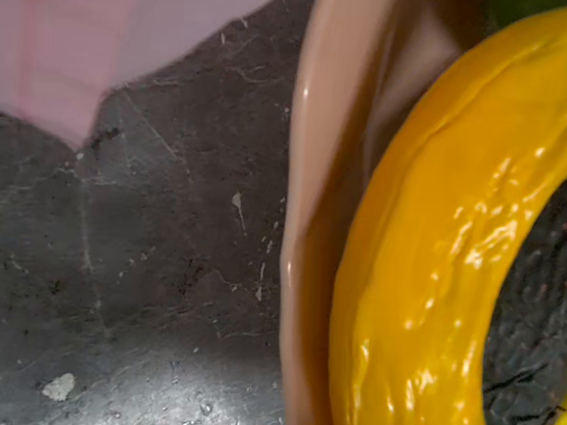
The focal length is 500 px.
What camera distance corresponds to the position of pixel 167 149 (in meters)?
0.14

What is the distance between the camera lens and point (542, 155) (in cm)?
8.2

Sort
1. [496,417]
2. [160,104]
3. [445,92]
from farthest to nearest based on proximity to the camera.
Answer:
[160,104], [496,417], [445,92]

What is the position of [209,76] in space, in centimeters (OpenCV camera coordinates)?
(-2.0, -3.5, 13.8)

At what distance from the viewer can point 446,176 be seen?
0.270ft

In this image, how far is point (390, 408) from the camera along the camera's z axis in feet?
0.28

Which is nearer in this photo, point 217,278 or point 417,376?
point 417,376

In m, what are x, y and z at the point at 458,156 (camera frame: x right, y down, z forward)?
(0.028, -0.008, 0.082)

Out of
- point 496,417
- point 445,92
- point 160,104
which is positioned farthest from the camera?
point 160,104

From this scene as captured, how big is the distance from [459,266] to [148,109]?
8.8cm

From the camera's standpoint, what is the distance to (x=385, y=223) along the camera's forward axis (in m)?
0.08

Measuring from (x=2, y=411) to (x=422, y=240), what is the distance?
0.11 meters

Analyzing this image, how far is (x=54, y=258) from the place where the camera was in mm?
124

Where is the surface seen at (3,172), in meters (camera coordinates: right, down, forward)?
(-0.067, -0.009, 0.118)

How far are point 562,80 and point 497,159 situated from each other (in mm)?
15

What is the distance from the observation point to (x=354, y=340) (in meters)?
0.09

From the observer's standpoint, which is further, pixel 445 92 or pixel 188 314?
pixel 188 314

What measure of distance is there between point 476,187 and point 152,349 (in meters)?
0.10

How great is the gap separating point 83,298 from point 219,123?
5.7 cm

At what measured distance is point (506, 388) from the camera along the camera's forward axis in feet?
0.35

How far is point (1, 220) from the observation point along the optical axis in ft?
0.39

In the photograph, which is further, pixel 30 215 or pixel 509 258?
pixel 30 215

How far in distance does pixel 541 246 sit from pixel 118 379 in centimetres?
10.8
